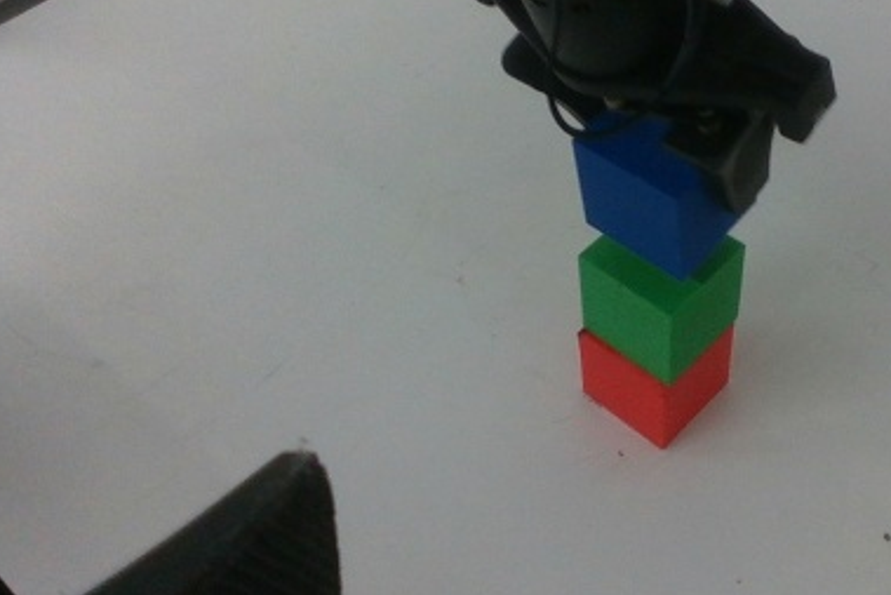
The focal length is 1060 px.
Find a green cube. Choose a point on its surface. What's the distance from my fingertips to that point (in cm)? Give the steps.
Where the fingertips would meet: at (661, 532), depth ≈ 11.9 cm
Green cube: at (657, 313), depth ≈ 42.1 cm
Forward = object depth − fingertip depth = 42.1 − 11.9 = 30.2 cm
Right of the fingertips ≈ 1.5 cm
Down from the fingertips ≈ -0.6 cm
Distance = √(forward² + right² + down²) = √(30.2² + 1.5² + (-0.6)²) = 30.2 cm
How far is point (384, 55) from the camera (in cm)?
66.5
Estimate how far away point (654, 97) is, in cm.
32.9
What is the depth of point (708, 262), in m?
0.430
